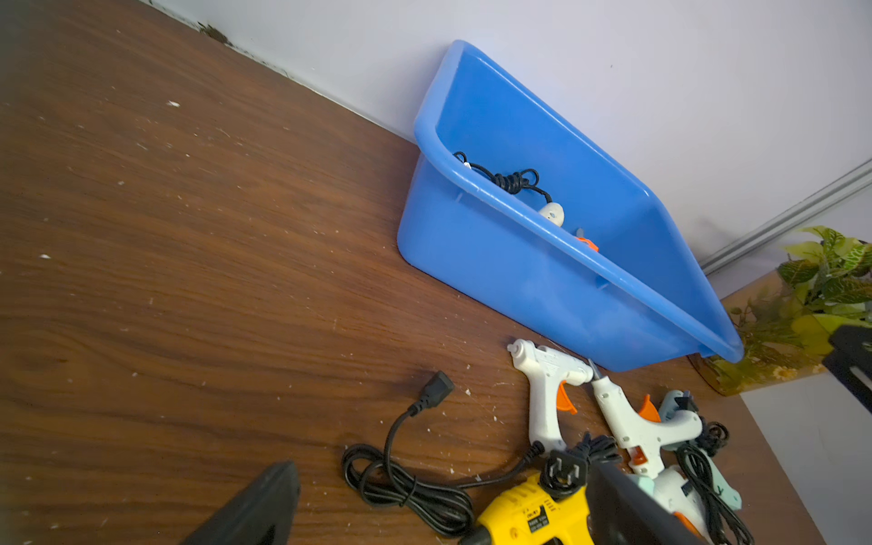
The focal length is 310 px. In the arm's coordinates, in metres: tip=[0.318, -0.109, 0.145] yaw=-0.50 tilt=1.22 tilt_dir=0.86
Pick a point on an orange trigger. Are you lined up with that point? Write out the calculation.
Orange trigger: at (564, 405)
Going straight down, the gripper lands at: (328, 514)
Error right in the picture ~ 0.212 m
Error up in the picture ~ 0.094 m
Picture right, in the arm's axes = (cos(yaw), sin(yaw)) = (cos(-0.50), sin(-0.50)) = (0.878, -0.479)
Picture up, in the arm's axes = (-sin(yaw), cos(yaw)) = (0.479, 0.878)
Move = error right * picture right + error up * picture up = 0.212 * (0.878, -0.479) + 0.094 * (0.479, 0.878) = (0.231, -0.019) m
Target = tip + move = (0.318, -0.109) + (0.231, -0.019) = (0.549, -0.128) m
Length of the move = sqrt(0.231**2 + (-0.019)**2) = 0.232 m
Lined up (within 0.02 m)? 0.232 >= 0.02, so no
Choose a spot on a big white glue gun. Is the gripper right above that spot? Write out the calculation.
Big white glue gun: at (549, 368)
Going straight down, the gripper lands at: (328, 514)
Error right in the picture ~ 0.190 m
Error up in the picture ~ 0.123 m
Picture right, in the arm's axes = (cos(yaw), sin(yaw)) = (cos(-0.50), sin(-0.50)) = (0.878, -0.479)
Picture up, in the arm's axes = (-sin(yaw), cos(yaw)) = (0.479, 0.878)
Move = error right * picture right + error up * picture up = 0.190 * (0.878, -0.479) + 0.123 * (0.479, 0.878) = (0.226, 0.017) m
Target = tip + move = (0.318, -0.109) + (0.226, 0.017) = (0.544, -0.092) m
Length of the move = sqrt(0.226**2 + 0.017**2) = 0.227 m
Lined up (within 0.02 m)? 0.227 >= 0.02, so no
